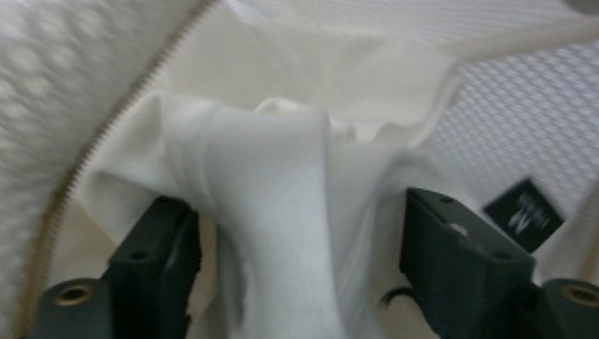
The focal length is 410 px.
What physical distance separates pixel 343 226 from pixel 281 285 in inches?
0.81

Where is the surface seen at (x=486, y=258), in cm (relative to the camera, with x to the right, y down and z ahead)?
(3.0, 1.4, 6.7)

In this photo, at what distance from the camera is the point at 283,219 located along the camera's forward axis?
0.078m

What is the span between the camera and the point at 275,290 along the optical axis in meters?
0.075

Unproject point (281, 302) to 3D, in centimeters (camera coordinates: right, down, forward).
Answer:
(-0.3, 2.5, 7.4)

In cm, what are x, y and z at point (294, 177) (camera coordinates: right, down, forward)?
(-0.1, 0.2, 7.9)

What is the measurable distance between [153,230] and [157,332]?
0.73 inches

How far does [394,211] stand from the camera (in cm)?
10.1

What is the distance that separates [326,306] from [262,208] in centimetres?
2.2

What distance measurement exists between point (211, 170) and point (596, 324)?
0.064m

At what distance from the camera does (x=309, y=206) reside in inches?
3.10

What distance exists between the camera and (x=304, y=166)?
3.16 inches

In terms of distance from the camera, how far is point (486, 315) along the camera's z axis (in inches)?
2.67

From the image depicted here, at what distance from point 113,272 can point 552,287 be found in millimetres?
69

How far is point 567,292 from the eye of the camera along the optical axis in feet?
0.206

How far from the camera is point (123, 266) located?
65mm

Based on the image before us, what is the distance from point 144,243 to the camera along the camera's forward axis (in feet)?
0.232
